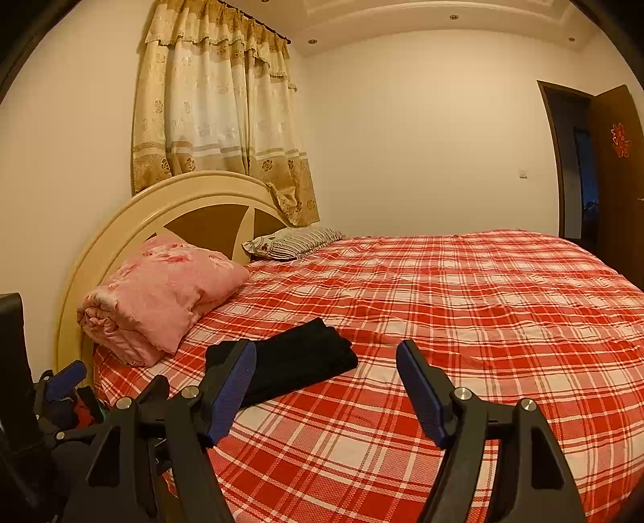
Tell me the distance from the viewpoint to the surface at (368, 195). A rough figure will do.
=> 206 centimetres
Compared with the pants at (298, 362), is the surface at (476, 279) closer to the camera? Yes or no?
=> no
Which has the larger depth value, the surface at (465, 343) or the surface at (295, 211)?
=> the surface at (295, 211)
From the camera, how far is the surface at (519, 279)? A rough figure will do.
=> 62 centimetres
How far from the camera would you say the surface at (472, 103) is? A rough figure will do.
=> 155 centimetres
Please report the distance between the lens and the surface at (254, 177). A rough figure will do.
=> 147 centimetres
